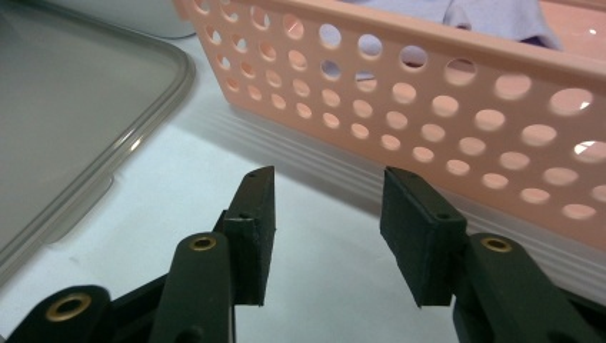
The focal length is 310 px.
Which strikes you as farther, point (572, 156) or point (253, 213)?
point (572, 156)

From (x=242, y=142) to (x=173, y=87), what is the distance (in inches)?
2.55

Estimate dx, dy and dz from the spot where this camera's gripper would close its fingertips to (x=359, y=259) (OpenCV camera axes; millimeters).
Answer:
(16, 30, 24)

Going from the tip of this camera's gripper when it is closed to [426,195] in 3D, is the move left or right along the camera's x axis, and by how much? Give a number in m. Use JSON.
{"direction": "right", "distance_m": 0.024}

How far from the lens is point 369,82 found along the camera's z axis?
0.119 meters

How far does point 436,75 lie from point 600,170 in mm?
60

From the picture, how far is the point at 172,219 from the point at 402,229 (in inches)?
4.49

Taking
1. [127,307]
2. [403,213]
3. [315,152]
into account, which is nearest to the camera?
[127,307]

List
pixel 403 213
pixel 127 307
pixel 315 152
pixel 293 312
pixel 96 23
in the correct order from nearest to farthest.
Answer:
pixel 127 307, pixel 403 213, pixel 293 312, pixel 315 152, pixel 96 23

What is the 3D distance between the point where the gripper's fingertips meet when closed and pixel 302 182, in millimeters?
48

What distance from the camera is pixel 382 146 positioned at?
145 mm

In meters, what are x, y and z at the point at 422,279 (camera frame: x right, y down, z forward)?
(0.029, 0.026, 0.074)

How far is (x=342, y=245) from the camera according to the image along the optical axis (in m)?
0.140

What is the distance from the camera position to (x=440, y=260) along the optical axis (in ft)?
0.236

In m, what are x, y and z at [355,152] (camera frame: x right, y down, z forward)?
(0.028, -0.010, 0.160)

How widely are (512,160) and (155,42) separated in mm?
231

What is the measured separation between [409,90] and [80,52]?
0.244 meters

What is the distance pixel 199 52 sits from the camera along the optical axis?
0.221 meters

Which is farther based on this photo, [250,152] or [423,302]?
[250,152]

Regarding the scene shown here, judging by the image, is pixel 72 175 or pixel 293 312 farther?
pixel 72 175

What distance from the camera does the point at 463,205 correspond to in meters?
0.145

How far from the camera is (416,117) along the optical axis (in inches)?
4.72

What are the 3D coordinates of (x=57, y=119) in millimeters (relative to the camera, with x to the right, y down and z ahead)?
(-154, -34, 195)

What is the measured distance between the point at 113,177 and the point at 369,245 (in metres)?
0.139

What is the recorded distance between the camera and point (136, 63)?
0.710 feet

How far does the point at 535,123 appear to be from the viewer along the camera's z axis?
0.096 meters

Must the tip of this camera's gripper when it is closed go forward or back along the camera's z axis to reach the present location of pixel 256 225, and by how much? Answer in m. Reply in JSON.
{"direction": "back", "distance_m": 0.040}
